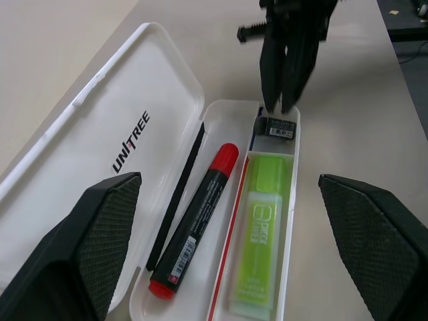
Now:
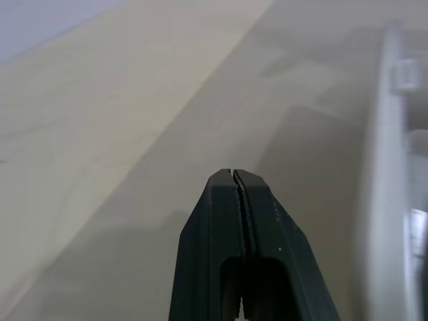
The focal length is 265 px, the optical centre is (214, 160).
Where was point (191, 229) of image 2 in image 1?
on the gripper
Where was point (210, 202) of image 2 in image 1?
on the gripper
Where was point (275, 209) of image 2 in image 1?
on the gripper
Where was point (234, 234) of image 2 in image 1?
on the gripper
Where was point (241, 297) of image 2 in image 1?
on the gripper
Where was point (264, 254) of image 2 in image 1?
on the gripper
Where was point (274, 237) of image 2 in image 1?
on the gripper
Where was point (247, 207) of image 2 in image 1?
on the gripper
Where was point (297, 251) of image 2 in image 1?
on the gripper
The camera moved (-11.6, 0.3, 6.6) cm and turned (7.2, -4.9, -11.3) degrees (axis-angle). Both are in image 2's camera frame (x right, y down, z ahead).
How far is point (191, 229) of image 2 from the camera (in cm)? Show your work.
Same point in image 1: it moves with the camera, so can't triangulate
Depth ≈ 6.8 cm
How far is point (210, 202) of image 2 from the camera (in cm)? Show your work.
Same point in image 1: it moves with the camera, so can't triangulate
Depth ≈ 7.0 cm
